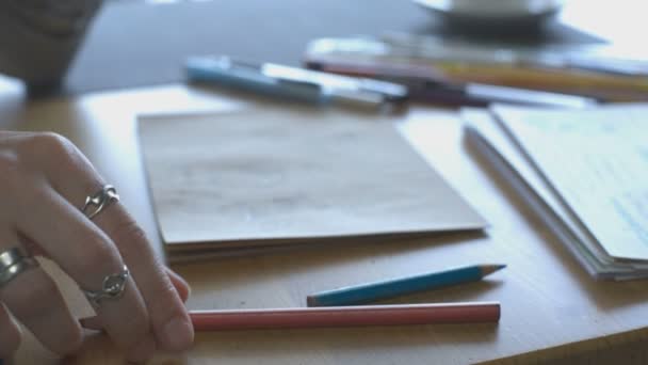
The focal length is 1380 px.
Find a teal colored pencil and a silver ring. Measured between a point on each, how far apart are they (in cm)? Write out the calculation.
Teal colored pencil: pixel (400, 286), depth: about 58.1 cm
Silver ring: pixel (109, 287), depth: about 53.3 cm
Difference in the image plane: about 11.5 cm
Depth difference = 58.1 - 53.3 = 4.8 cm
Distance = sqrt(difference in the image plane^2 + depth difference^2) = sqrt(11.5^2 + 4.8^2) = 12.5 cm
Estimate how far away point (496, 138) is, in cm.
73.2
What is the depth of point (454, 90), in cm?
82.1
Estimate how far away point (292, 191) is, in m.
0.67
